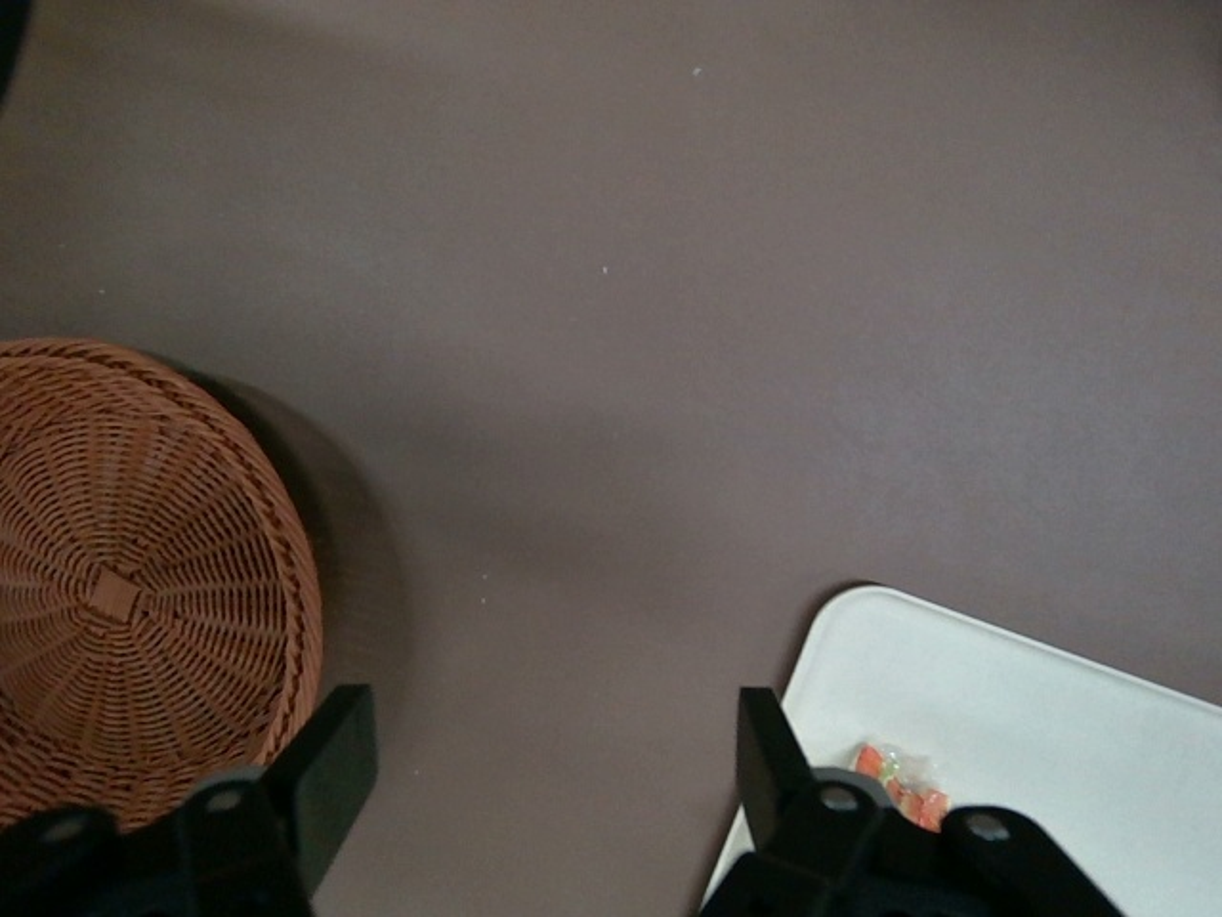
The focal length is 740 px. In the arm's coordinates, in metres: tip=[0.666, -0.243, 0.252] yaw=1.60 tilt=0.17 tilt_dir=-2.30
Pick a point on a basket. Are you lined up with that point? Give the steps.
Basket: at (163, 606)
Where the gripper would land: (646, 539)
Gap right in the image ≈ -0.279 m
Gap up in the image ≈ -0.037 m
Image right, in the arm's axes = (cos(yaw), sin(yaw)) = (cos(1.60), sin(1.60)) = (-0.029, 1.000)
Image up, in the arm's axes = (-sin(yaw), cos(yaw)) = (-1.000, -0.029)
Move = gap right × image right + gap up × image up = -0.279 × (-0.029, 1.000) + (-0.037) × (-1.000, -0.029) = (0.045, -0.278) m
New position = tip + move = (0.666, -0.243) + (0.045, -0.278) = (0.711, -0.521) m
Length of the move = √(0.045² + (-0.278)²) = 0.282 m
Lined up (within 0.02 m)? 0.282 ≥ 0.02, so no
